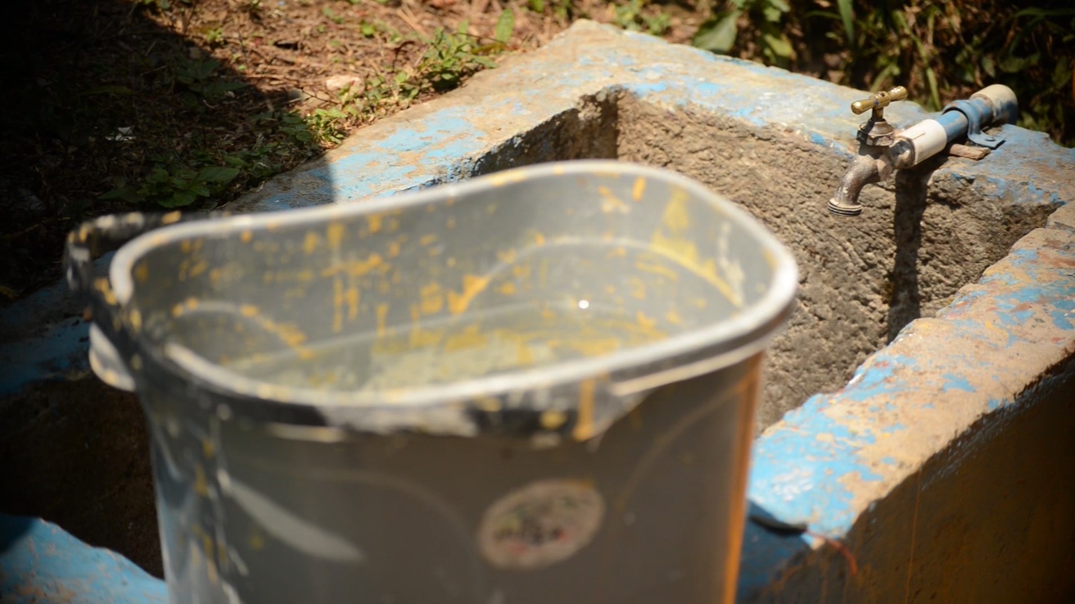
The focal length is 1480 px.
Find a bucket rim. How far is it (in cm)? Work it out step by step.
Location: (528, 380)
Edge pixels: (120, 304), (796, 288)
Size in pixels = √((796 - 120)² + (304 - 288)²) = 676 px
Actual size ≈ 31.4 cm
Depth = focal length · actual size / size in pixels = 1480 · 31.4 / 676 = 68.7 cm
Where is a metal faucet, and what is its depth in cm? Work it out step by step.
Location: (919, 137)
Edge pixels: (829, 200), (1013, 97)
Size in pixels = √((1013 - 829)² + (200 - 97)²) = 211 px
Actual size ≈ 19.1 cm
Depth = focal length · actual size / size in pixels = 1480 · 19.1 / 211 = 134.0 cm
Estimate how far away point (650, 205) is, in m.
0.817
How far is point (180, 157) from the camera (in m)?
1.375
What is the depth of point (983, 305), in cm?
116.0
